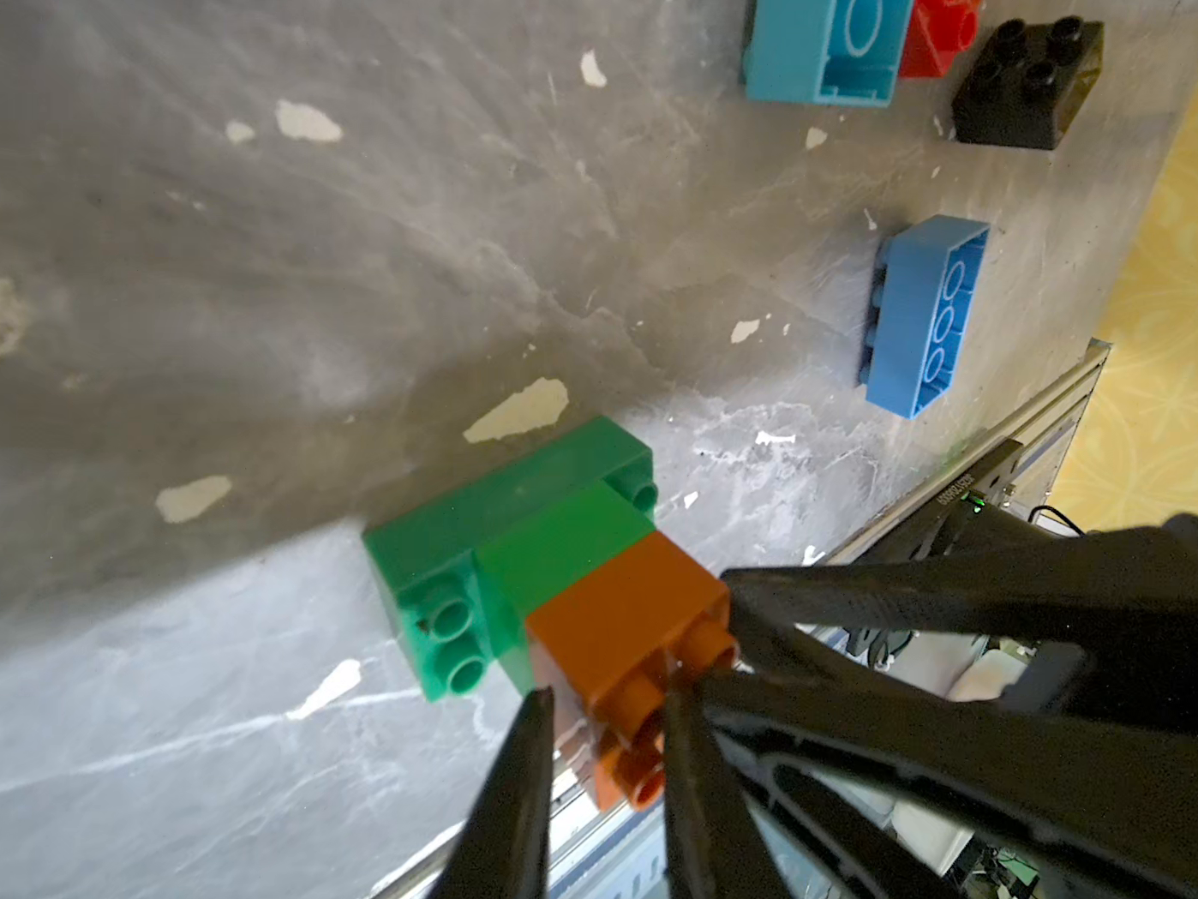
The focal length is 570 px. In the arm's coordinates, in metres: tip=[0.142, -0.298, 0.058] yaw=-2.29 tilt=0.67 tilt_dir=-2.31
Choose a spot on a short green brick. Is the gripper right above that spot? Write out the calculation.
Short green brick: at (555, 560)
Spot straight below the gripper: (598, 724)
Gap right in the image ≈ 0.007 m (measured parallel to the ground, though from here the point appears left of the landing spot)
Gap up in the image ≈ 0.015 m
Image right, in the arm's axes = (cos(yaw), sin(yaw)) = (cos(-2.29), sin(-2.29)) = (-0.659, -0.752)
Image up, in the arm's axes = (-sin(yaw), cos(yaw)) = (0.752, -0.659)
Move = gap right × image right + gap up × image up = 0.007 × (-0.659, -0.752) + 0.015 × (0.752, -0.659) = (0.007, -0.015) m
Target = tip + move = (0.142, -0.298) + (0.007, -0.015) = (0.149, -0.313) m
Distance to move = √(0.007² + (-0.015)²) = 0.017 m
Lined up (within 0.02 m)? 0.017 < 0.02, so yes
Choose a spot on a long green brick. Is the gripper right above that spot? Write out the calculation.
Long green brick: at (447, 542)
Spot straight below the gripper: (598, 724)
Gap right in the image ≈ -0.006 m
Gap up in the image ≈ 0.013 m
Image right, in the arm's axes = (cos(yaw), sin(yaw)) = (cos(-2.29), sin(-2.29)) = (-0.659, -0.752)
Image up, in the arm's axes = (-sin(yaw), cos(yaw)) = (0.752, -0.659)
Move = gap right × image right + gap up × image up = -0.006 × (-0.659, -0.752) + 0.013 × (0.752, -0.659) = (0.014, -0.004) m
Target = tip + move = (0.142, -0.298) + (0.014, -0.004) = (0.156, -0.302) m
Distance to move = √(0.014² + (-0.004)²) = 0.015 m
Lined up (within 0.02 m)? 0.015 < 0.02, so yes
